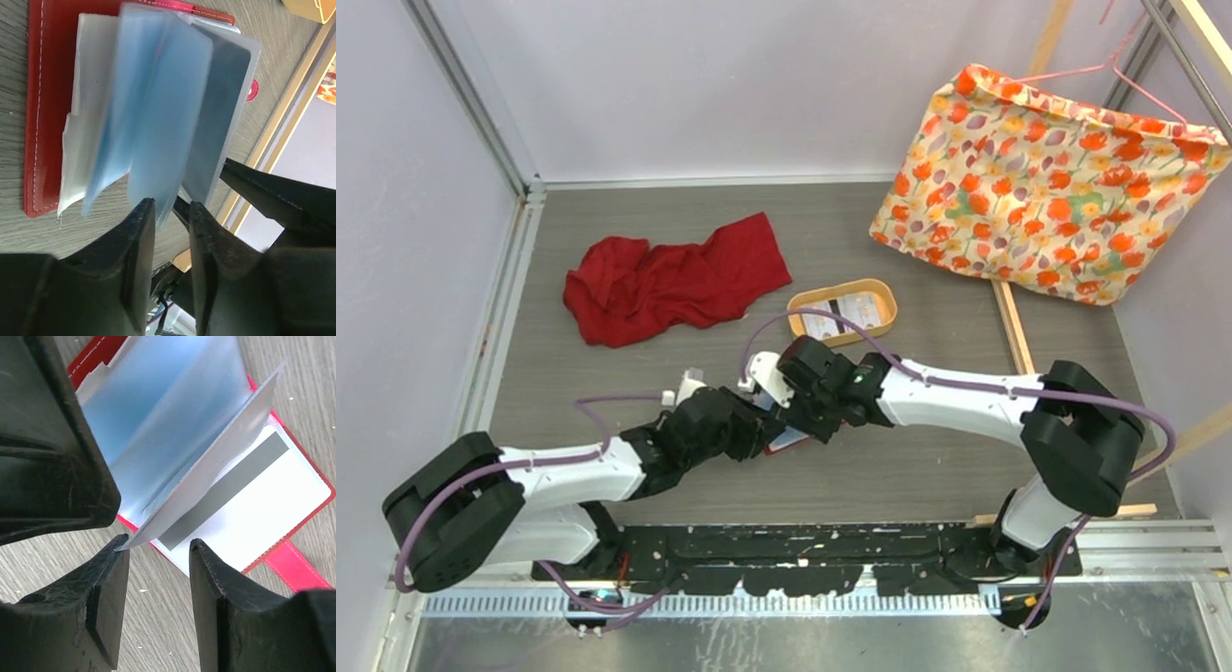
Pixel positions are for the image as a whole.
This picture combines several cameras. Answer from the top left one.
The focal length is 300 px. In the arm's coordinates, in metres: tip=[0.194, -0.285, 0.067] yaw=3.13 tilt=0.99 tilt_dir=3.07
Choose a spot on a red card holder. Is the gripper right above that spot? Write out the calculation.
Red card holder: at (43, 105)
Where the gripper would land: (115, 174)
Error right in the picture ≈ -0.014 m
Error up in the picture ≈ 0.050 m
Picture right, in the arm's axes = (cos(yaw), sin(yaw)) = (cos(3.13), sin(3.13)) = (-1.000, 0.012)
Picture up, in the arm's axes = (-sin(yaw), cos(yaw)) = (-0.012, -1.000)
Move = error right × picture right + error up × picture up = -0.014 × (-1.000, 0.012) + 0.050 × (-0.012, -1.000) = (0.013, -0.050) m
New position = tip + move = (0.194, -0.285) + (0.013, -0.050) = (0.207, -0.335) m
Length of the move = √(0.013² + (-0.050)²) = 0.052 m
Lined up (within 0.02 m)? 0.052 ≥ 0.02, so no
